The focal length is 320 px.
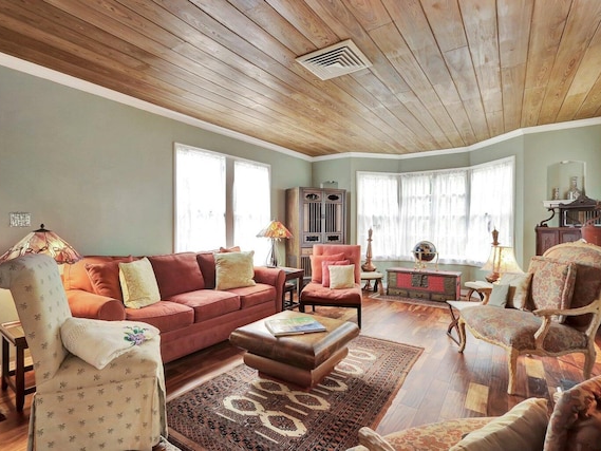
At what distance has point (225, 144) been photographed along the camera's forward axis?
464 cm

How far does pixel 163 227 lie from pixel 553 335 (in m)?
3.87

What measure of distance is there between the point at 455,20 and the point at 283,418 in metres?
2.79

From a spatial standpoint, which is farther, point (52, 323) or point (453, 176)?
point (453, 176)

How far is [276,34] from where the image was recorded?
226 centimetres

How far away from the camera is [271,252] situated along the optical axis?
512cm

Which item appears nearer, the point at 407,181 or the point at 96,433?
the point at 96,433

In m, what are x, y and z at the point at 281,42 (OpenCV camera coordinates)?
(-0.14, -1.33, 2.37)

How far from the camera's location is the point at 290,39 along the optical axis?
7.63 feet

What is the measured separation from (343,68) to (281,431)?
2.73m

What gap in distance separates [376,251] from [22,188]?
5398mm

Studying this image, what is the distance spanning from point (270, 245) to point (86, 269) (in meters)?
2.94

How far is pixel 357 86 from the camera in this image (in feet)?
10.3

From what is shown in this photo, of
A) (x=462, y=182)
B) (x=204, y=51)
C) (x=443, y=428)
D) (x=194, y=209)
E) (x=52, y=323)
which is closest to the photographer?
(x=443, y=428)

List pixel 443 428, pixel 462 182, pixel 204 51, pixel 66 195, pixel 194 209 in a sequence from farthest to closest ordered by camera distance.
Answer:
pixel 462 182
pixel 194 209
pixel 66 195
pixel 204 51
pixel 443 428

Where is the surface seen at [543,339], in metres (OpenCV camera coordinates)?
(1.77, 0.84, 2.45)

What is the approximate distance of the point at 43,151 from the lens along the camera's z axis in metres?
2.80

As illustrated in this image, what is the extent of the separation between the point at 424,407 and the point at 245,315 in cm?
192

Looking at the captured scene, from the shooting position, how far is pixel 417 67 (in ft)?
9.14

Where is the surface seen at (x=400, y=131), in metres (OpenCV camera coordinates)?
(1.44, -1.36, 4.75)

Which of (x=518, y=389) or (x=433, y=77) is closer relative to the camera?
(x=518, y=389)

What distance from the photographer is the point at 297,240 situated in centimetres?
562

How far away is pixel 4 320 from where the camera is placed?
2.59 metres
